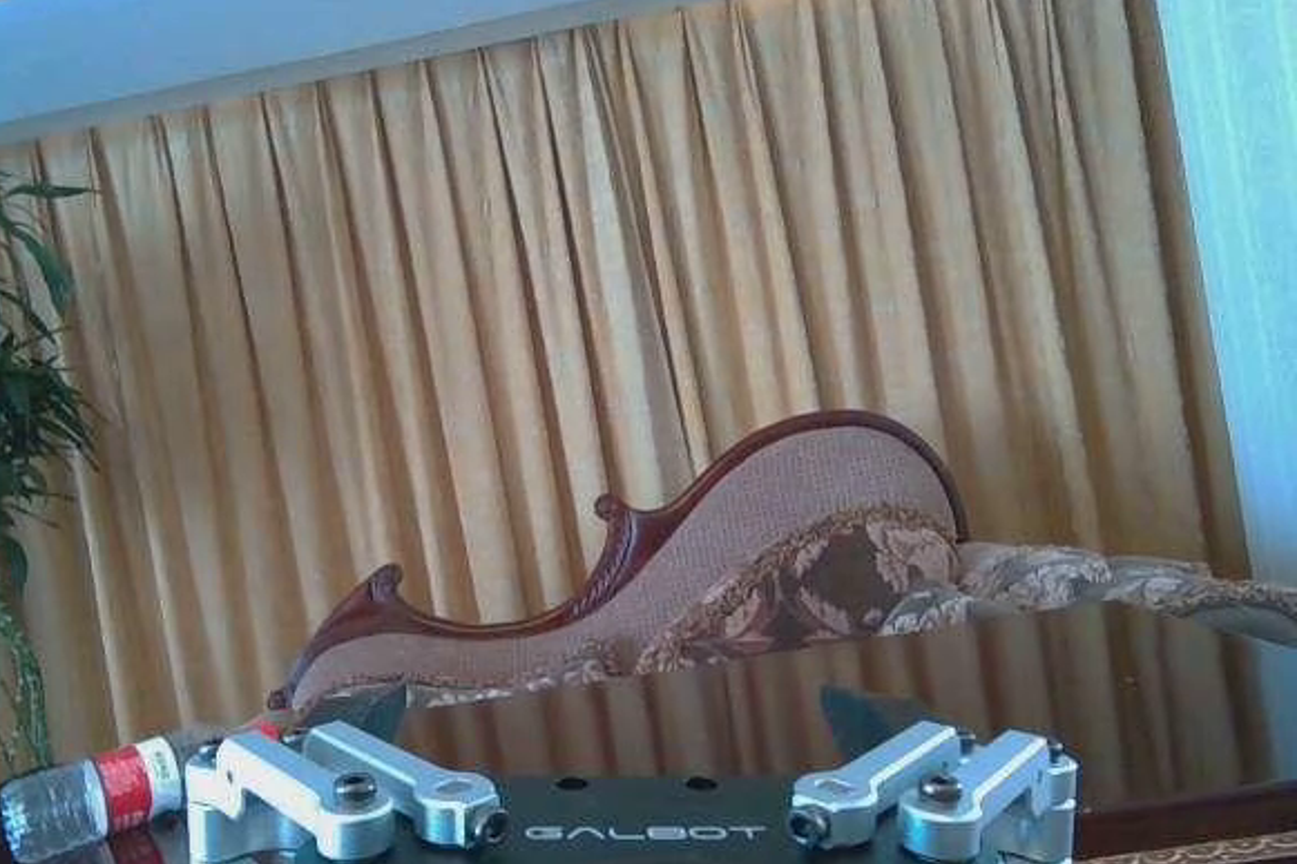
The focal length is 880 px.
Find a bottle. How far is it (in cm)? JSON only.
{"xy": [63, 807], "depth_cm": 64.2}
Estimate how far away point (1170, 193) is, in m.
2.467
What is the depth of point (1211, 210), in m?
2.055
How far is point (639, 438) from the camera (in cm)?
253.8
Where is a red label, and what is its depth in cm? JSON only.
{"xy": [123, 771], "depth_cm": 67.6}
